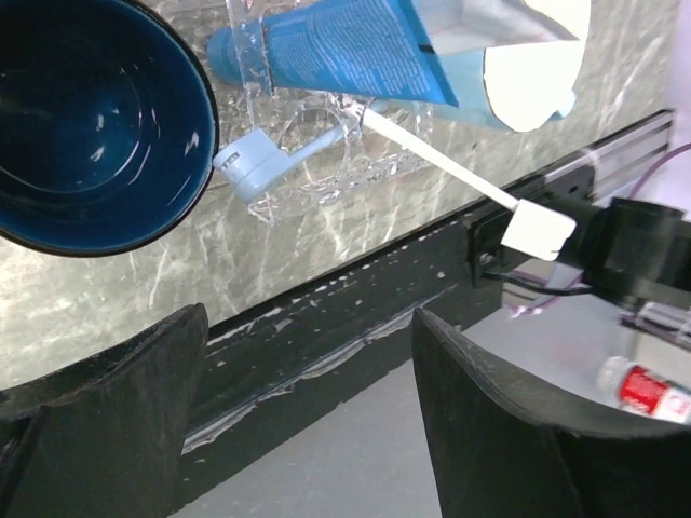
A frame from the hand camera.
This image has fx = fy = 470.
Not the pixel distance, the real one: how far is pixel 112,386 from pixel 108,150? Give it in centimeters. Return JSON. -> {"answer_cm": 17.5}
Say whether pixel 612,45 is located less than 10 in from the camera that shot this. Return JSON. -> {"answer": false}
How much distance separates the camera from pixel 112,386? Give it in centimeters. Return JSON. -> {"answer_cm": 8.2}
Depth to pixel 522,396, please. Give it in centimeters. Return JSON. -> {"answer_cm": 8.0}
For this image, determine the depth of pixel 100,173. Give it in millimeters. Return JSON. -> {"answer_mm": 221}
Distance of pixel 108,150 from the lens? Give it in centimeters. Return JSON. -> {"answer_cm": 22.2}
